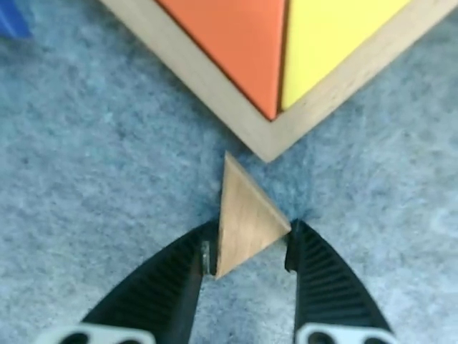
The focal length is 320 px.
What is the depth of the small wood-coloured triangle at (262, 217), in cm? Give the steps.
True span ≈ 2.3 cm
Opposite edges: (220, 214), (286, 219)
Span in the image = √((286 − 220)² + (219 − 214)²) = 66 px
Distance from the camera = focal length × true span / span in the image = 320 × 2.3 / 66 = 11.2 cm
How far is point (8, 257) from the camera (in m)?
0.124
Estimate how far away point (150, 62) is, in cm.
9.4
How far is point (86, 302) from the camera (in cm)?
13.3
